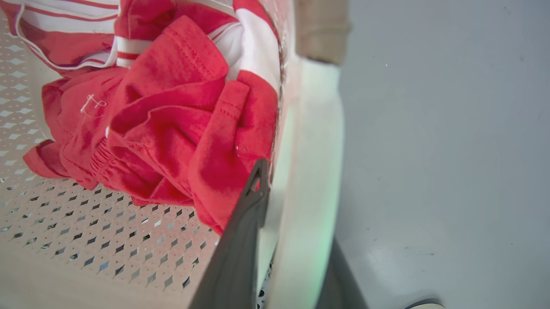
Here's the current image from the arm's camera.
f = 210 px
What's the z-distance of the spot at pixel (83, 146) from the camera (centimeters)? 20.3 centimeters
